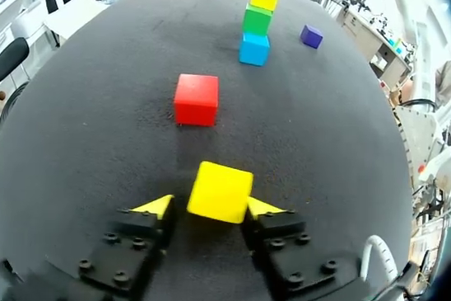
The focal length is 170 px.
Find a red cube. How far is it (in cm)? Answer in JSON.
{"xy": [196, 101], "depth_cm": 12.1}
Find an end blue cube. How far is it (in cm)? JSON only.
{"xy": [254, 48], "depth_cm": 17.2}
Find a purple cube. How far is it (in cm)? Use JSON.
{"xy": [311, 37], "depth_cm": 23.0}
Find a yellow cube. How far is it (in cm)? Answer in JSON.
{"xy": [221, 190], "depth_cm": 9.2}
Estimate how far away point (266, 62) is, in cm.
20.1
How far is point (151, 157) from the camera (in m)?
0.129
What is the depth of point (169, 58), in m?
0.187
